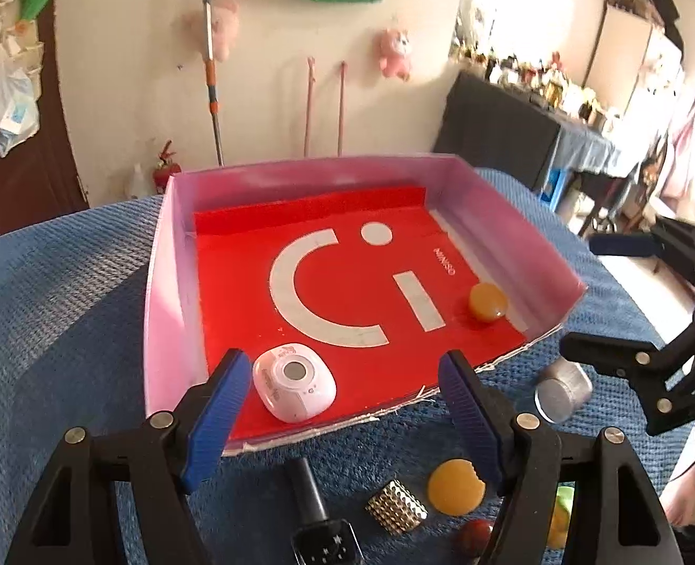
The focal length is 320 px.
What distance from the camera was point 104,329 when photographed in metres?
0.211

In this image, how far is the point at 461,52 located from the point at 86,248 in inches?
68.61

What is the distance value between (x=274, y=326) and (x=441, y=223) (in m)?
0.233

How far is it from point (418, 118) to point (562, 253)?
4.461ft

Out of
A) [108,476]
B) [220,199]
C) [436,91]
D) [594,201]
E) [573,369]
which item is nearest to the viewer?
[108,476]

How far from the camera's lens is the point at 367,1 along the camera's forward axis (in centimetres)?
89.1

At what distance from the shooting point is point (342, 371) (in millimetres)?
225

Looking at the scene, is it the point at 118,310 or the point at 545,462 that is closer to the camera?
the point at 545,462

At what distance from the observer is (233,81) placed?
104.7 centimetres

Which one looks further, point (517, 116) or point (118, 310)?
point (517, 116)

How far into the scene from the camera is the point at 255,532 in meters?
0.142

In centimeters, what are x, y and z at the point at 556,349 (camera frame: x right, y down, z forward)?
(20.0, 6.6, 26.1)

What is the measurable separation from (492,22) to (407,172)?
5.359 ft

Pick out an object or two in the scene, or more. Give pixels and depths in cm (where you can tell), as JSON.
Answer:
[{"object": "smooth orange disc", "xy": [488, 302], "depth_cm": 26.6}, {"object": "blue knitted cloth", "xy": [30, 335]}, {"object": "black nail polish bottle", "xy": [319, 524], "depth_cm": 13.8}, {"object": "silver cylinder", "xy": [563, 398], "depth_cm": 19.2}, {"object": "studded gold cube", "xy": [397, 506], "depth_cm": 14.8}, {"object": "tray", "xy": [164, 271], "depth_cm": 19.8}]

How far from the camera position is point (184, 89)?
0.998m

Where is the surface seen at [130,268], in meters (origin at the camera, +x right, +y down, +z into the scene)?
(-0.206, -0.012, 0.259)

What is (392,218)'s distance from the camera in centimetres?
35.1

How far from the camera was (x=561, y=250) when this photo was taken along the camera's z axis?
37.9cm
